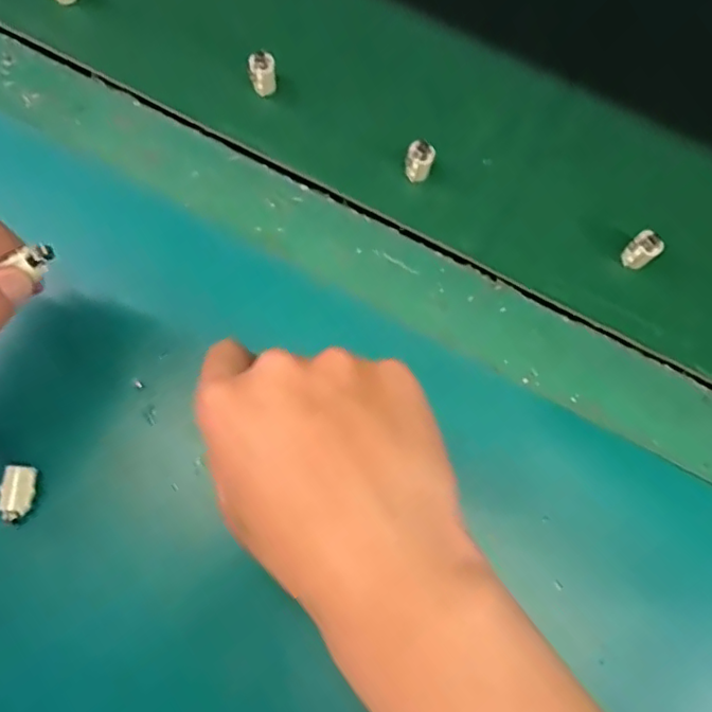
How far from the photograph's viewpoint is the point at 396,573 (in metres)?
0.188

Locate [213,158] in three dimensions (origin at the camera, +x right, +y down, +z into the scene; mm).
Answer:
(-83, -115, 363)

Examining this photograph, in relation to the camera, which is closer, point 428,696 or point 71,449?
point 428,696

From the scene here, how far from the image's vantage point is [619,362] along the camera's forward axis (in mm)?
342

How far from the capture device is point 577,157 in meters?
0.372

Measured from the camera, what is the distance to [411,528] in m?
0.193

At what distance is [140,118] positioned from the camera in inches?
14.44

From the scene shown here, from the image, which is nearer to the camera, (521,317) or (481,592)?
(481,592)

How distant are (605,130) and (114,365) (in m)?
0.320

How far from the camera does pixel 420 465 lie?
208mm

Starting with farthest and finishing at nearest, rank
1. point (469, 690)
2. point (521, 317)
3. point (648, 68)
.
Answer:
1. point (648, 68)
2. point (521, 317)
3. point (469, 690)

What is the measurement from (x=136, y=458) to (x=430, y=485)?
0.242m

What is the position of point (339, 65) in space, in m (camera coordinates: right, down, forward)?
(-0.010, -0.181, 0.386)

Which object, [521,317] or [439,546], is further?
[521,317]

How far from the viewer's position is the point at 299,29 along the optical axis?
392 millimetres

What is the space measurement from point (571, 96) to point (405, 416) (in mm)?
265

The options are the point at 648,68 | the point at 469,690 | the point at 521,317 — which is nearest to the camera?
the point at 469,690

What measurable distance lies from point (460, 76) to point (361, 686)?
337 mm

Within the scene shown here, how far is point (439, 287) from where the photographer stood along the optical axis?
352mm

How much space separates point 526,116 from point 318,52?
0.444 ft

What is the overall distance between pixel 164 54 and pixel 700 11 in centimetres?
42.1

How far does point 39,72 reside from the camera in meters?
0.378

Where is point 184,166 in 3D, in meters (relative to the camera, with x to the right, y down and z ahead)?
(-0.099, -0.110, 0.361)
